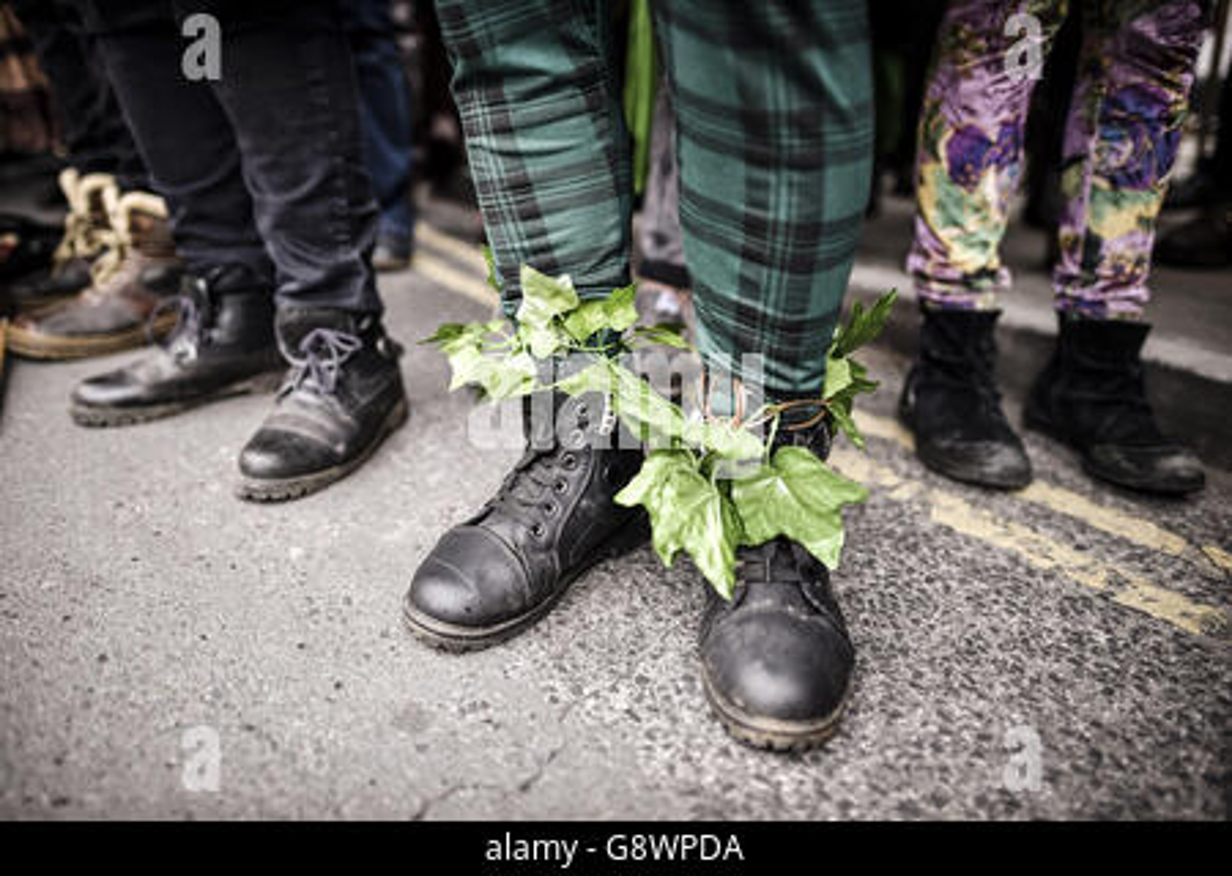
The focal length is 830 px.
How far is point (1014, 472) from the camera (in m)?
0.78
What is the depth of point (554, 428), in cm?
62.0
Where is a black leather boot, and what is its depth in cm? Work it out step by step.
Location: (778, 641)
Edge pixels: (770, 748), (792, 433)
Size in the image = √((792 − 770)² + (748 − 433)²) = 316 px
True size ≈ 19.9 cm
Depth = focal length × true size / size in the image = 830 × 19.9 / 316 = 52.3 cm
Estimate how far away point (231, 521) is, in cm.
72.8
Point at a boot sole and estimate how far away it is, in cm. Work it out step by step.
Location: (527, 620)
Edge pixels: (428, 644), (647, 537)
Size in the image = √((647 − 428)² + (644 − 537)²) = 244 px
True size ≈ 16.9 cm
Depth = focal length × true size / size in the image = 830 × 16.9 / 244 = 57.5 cm
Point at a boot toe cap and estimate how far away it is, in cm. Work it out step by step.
Location: (778, 666)
Edge pixels: (702, 652), (850, 680)
Size in the image = √((850 − 702)² + (680 − 652)²) = 151 px
True size ≈ 9.4 cm
Depth = focal length × true size / size in the image = 830 × 9.4 / 151 = 51.7 cm
